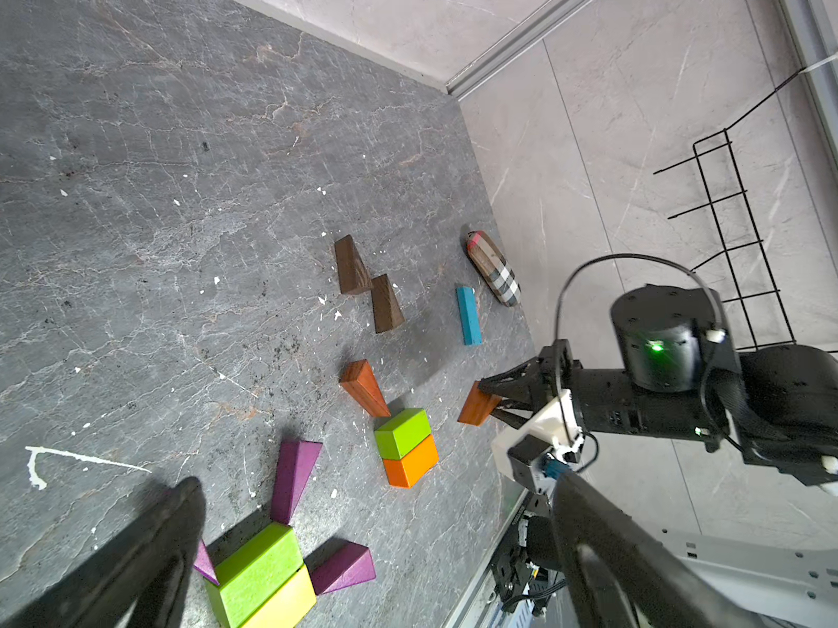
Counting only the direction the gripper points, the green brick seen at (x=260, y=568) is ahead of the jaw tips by eight centimetres.
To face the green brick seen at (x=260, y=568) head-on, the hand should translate eight centimetres to the left and nineteen centimetres down.
